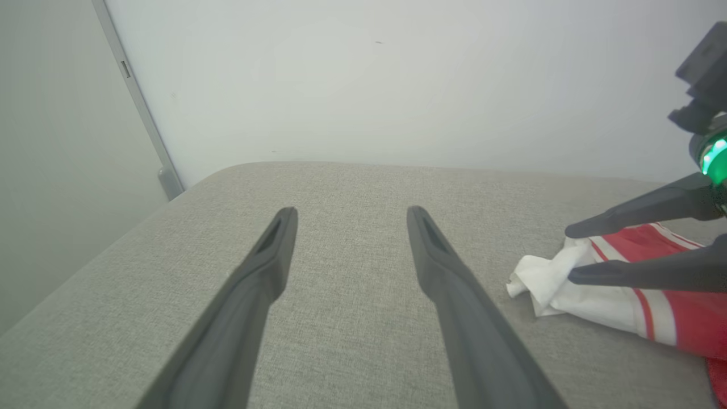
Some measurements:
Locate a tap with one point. not visible
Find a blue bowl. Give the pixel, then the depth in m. not in the image
